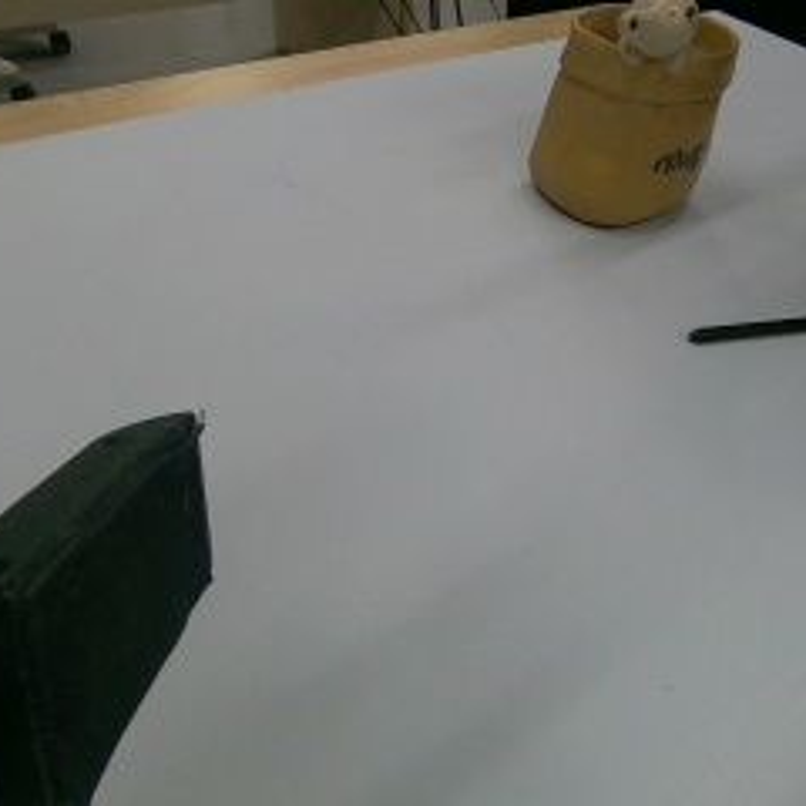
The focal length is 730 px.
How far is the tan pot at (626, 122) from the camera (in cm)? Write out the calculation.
Actual size ~ 7.6 cm
Edges: (551, 88), (711, 140)
Size in pixels = sqrt((711 - 551)**2 + (140 - 88)**2) = 168 px
Depth = focal length * actual size / size in pixels = 730 * 7.6 / 168 = 33.0 cm
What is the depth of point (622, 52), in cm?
29.1
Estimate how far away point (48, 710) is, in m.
0.063
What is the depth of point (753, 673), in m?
0.191
